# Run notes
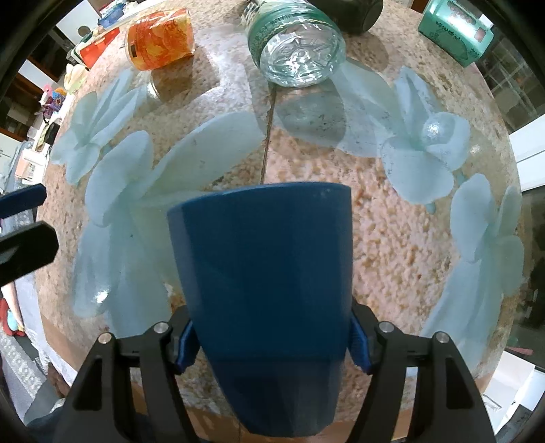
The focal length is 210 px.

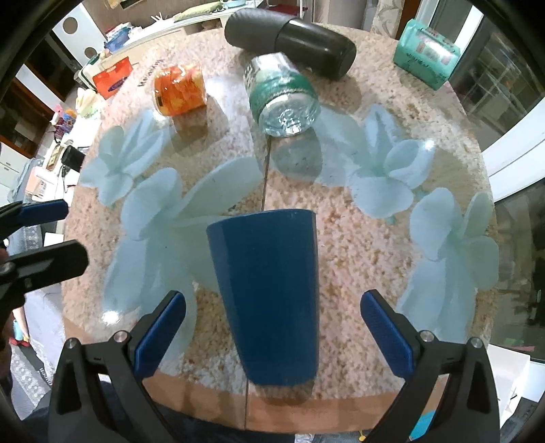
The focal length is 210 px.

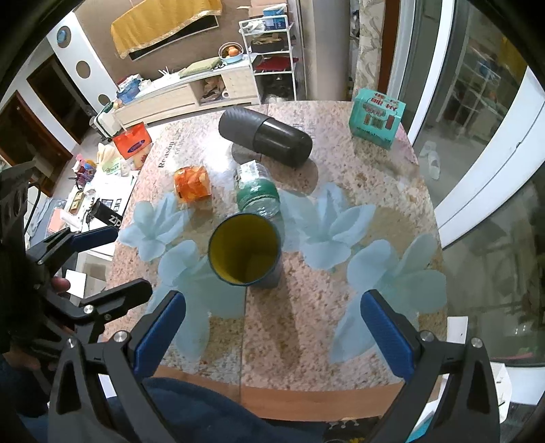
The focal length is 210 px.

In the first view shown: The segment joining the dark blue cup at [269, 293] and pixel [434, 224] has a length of 13.9cm.
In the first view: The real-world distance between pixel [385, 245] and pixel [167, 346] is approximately 13.4cm.
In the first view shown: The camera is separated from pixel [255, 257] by 5.4cm.
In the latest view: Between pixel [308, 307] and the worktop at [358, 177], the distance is 23.9cm.
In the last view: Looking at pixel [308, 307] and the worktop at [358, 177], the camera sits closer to pixel [308, 307].
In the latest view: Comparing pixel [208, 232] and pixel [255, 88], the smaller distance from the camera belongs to pixel [208, 232].
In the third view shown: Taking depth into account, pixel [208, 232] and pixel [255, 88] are 158.1cm apart.
